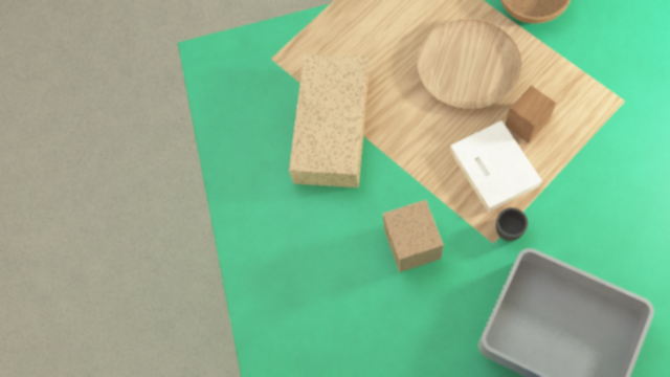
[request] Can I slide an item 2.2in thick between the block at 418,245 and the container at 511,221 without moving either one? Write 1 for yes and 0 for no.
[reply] 1
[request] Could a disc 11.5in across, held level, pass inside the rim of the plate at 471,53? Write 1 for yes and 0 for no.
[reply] 0
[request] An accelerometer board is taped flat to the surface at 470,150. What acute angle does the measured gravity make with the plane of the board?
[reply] 90°.
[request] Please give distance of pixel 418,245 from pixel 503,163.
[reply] 7.0in.
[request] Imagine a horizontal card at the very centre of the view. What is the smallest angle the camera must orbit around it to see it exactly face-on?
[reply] 22°.
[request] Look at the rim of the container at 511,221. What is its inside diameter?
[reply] 1.3in.
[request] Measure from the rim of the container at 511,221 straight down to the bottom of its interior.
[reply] 0.9in.
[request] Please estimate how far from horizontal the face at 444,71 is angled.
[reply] 0°.
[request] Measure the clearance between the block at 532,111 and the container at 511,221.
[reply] 4.2in.
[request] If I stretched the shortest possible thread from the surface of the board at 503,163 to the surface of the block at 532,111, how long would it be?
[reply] 0.2in.
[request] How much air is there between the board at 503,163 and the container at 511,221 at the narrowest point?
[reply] 0.5in.
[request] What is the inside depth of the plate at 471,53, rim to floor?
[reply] 0.6in.
